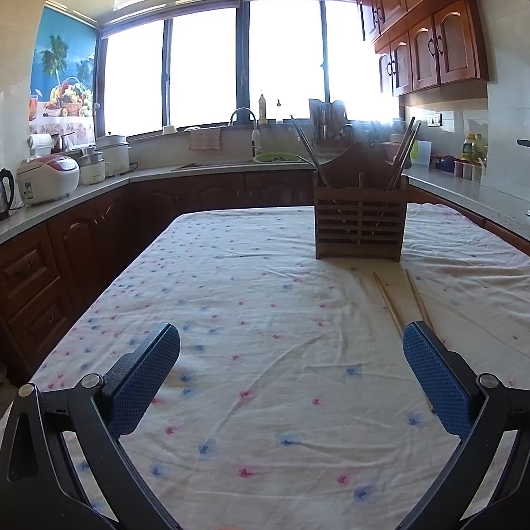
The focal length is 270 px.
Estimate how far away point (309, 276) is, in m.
0.382
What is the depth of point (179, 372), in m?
0.211
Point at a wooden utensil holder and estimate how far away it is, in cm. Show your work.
Position in the image: (357, 221)
Endpoints: (314, 215), (405, 218)
Size in the image = sqrt((405 - 314)^2 + (218 - 215)^2) = 91 px
Physical size ≈ 14.2 cm
Depth = focal length * physical size / size in the image = 270 * 14.2 / 91 = 42.1 cm
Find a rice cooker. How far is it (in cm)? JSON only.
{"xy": [114, 146], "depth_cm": 152.8}
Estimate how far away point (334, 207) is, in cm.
40.7
